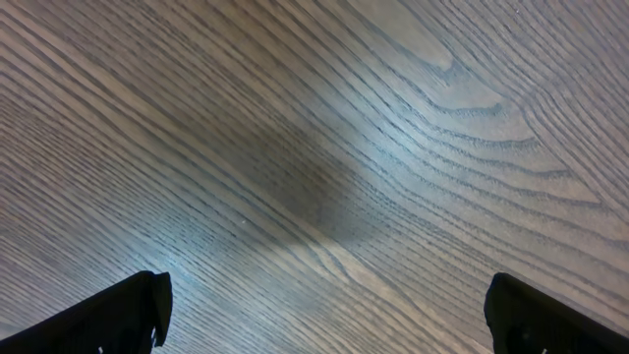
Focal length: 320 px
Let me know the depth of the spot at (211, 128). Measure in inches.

6.9 in.

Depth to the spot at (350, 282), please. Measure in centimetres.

20.1 cm.

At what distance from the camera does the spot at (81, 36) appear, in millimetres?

161 mm.

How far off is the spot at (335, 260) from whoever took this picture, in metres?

0.197 m.

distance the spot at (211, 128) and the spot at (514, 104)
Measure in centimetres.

17.2 cm.

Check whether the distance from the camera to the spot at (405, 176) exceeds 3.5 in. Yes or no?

Yes.

